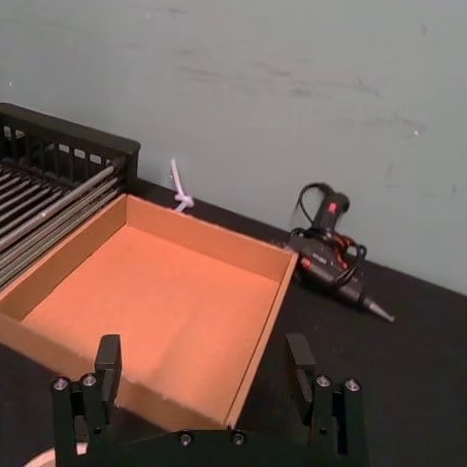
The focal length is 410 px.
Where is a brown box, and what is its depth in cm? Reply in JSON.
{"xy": [54, 282], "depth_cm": 37.0}
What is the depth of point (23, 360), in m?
0.312
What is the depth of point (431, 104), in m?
0.383
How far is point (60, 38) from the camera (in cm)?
53.4
